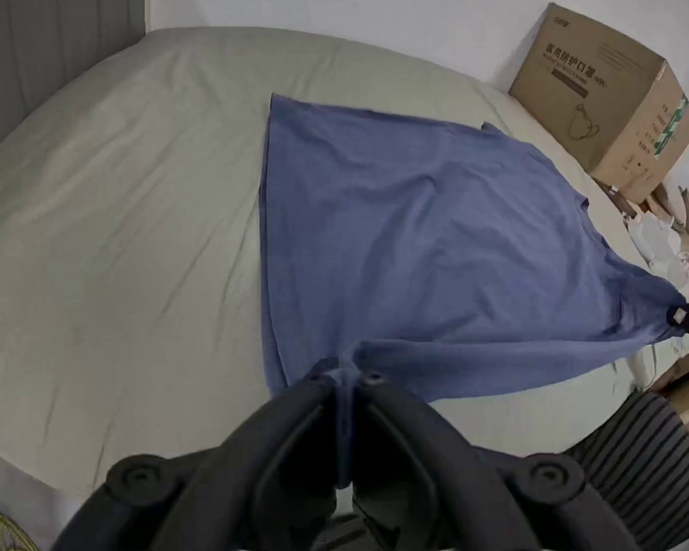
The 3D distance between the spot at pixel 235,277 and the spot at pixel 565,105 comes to 1183 millimeters.
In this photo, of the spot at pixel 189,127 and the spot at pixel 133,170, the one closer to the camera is the spot at pixel 133,170.
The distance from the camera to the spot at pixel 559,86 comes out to 720 millimeters.
